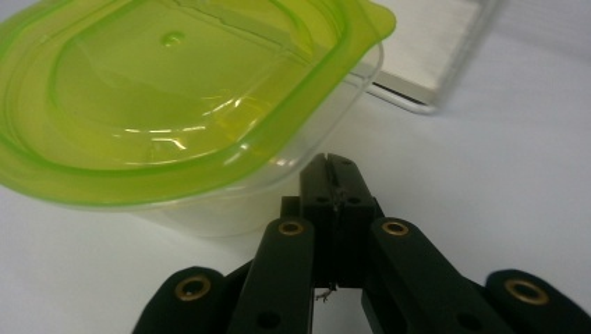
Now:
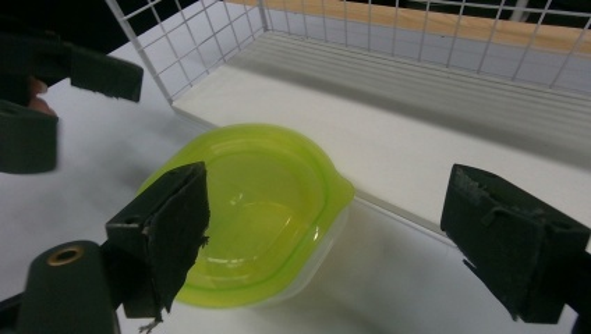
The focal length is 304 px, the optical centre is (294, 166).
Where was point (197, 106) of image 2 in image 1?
out of view
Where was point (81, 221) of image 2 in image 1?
out of view
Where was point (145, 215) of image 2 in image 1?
on the gripper
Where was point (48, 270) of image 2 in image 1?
on the gripper
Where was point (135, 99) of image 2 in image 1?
moved
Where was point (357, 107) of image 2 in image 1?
out of view
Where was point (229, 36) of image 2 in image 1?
out of view
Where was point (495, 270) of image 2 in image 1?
on the gripper
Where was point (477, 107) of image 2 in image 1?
out of view
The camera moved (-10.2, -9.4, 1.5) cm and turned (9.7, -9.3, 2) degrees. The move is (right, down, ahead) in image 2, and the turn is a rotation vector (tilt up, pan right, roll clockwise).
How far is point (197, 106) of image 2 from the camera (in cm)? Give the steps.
In image 1: out of view, so can't triangulate
Depth ≈ 28.9 cm
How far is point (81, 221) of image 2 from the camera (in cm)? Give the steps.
In image 1: out of view, so can't triangulate
Depth ≈ 23.7 cm
